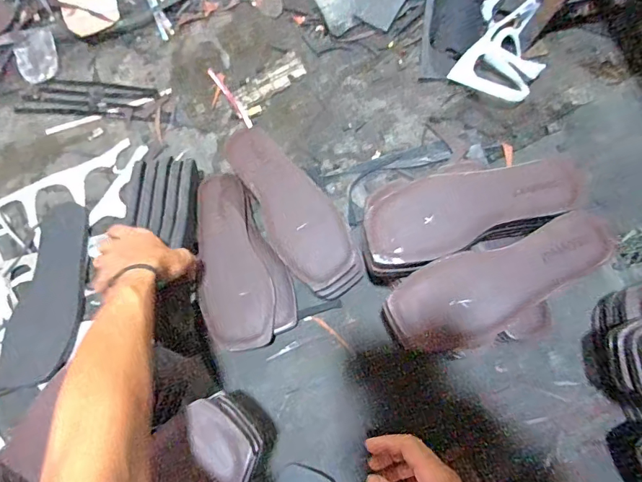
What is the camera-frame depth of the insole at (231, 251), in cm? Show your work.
Edges: (233, 174), (236, 350)
True size across the view ~ 24.4 cm
Size in the image = sqrt((236 - 233)**2 + (350 - 174)**2) = 176 px
Focal length ~ 420 px
Depth = focal length * true size / size in the image = 420 * 24.4 / 176 = 58.2 cm
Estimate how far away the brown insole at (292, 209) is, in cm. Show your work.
Edges: (244, 128), (325, 287)
True size across the view ~ 24.8 cm
Size in the image = sqrt((325 - 244)**2 + (287 - 128)**2) = 178 px
Depth = focal length * true size / size in the image = 420 * 24.8 / 178 = 58.5 cm
